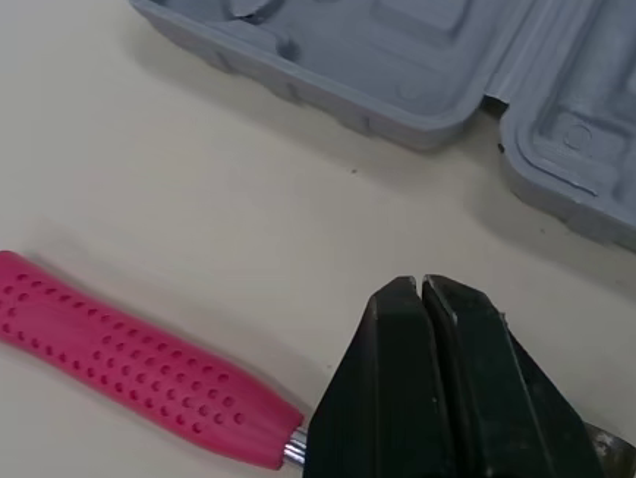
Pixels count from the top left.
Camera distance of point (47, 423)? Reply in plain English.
Somewhere near 6.7in.
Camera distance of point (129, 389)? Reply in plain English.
Somewhere near 6.0in.
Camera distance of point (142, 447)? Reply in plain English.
Somewhere near 6.4in.
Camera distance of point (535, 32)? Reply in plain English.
Somewhere near 6.6in.
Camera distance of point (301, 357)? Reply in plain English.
Somewhere near 6.5in.
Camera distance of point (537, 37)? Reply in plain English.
Somewhere near 6.6in.
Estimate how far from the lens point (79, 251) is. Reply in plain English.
Looks like 7.3in.
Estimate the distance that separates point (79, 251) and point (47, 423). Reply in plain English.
It's about 2.0in.
